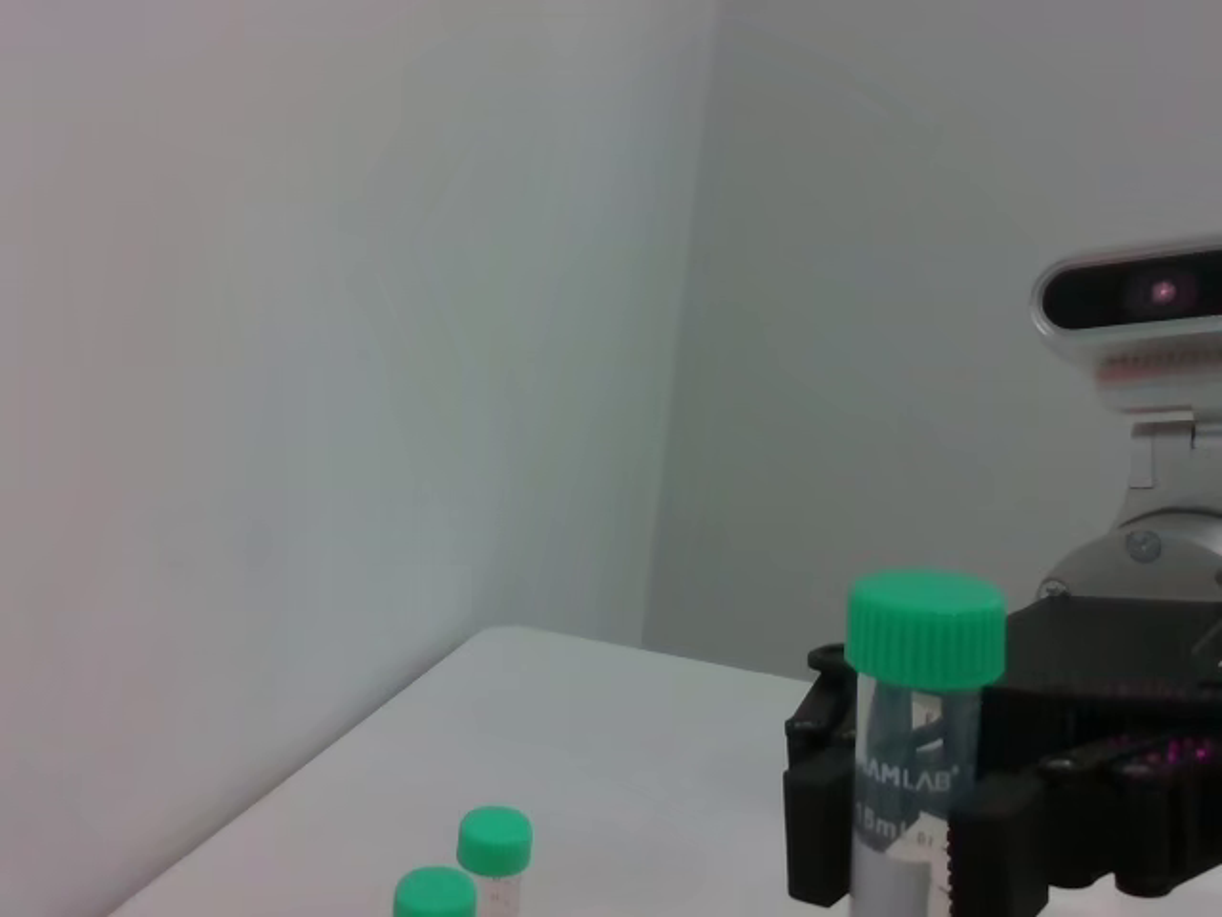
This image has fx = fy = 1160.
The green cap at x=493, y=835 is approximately 2 centimeters in width.
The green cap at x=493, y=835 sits 34 centimeters from the camera.
